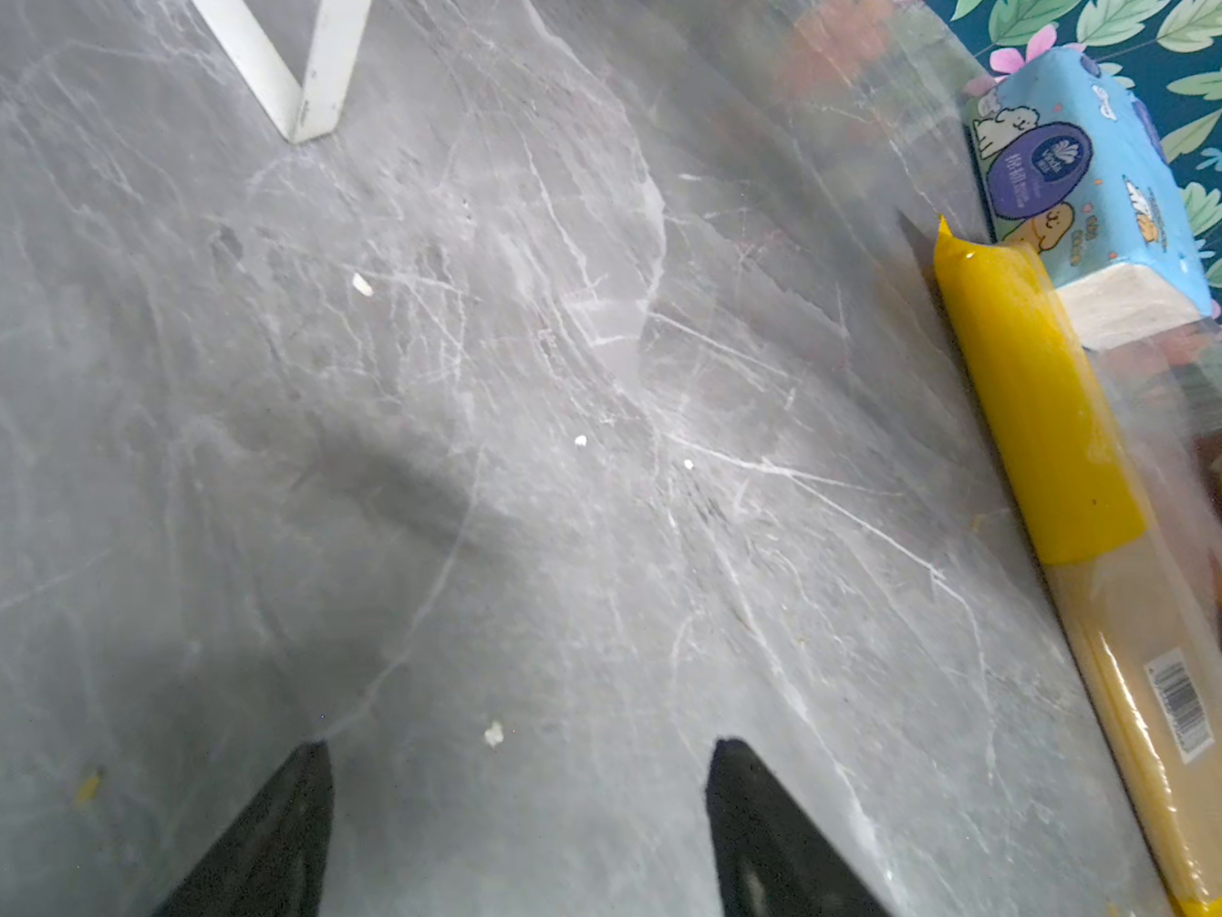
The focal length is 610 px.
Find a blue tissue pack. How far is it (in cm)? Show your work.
Location: (1082, 194)
Endpoints: (1034, 58), (1130, 340)
Apparent size = sqrt((1130 - 1034)^2 + (340 - 58)^2) = 298 px
Real size: about 16.0 cm
Depth = focal length * real size / apparent size = 610 * 16.0 / 298 = 32.8 cm
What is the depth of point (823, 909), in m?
0.061
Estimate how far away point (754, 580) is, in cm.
18.9
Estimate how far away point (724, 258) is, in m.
0.227
